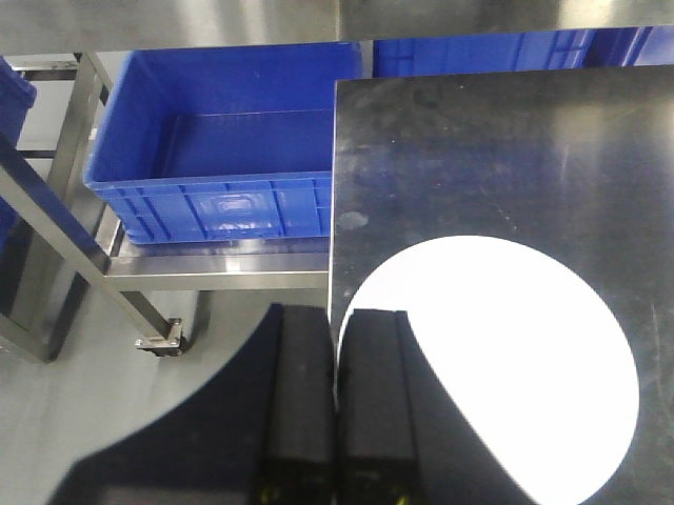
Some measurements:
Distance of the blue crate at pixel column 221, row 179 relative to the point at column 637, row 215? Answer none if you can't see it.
Roughly 545 millimetres.
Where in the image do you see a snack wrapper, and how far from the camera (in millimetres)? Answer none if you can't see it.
none
